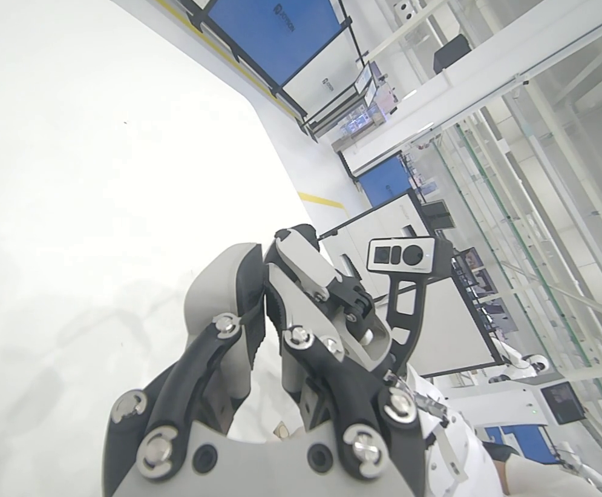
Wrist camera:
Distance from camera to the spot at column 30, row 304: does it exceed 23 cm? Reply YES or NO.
NO
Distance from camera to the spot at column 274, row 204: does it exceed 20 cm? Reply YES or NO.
YES
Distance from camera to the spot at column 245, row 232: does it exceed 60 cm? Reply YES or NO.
NO
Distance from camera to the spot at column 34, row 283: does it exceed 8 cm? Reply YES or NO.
YES
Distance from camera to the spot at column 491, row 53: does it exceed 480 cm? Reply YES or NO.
NO
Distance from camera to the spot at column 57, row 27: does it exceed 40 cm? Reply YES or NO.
NO
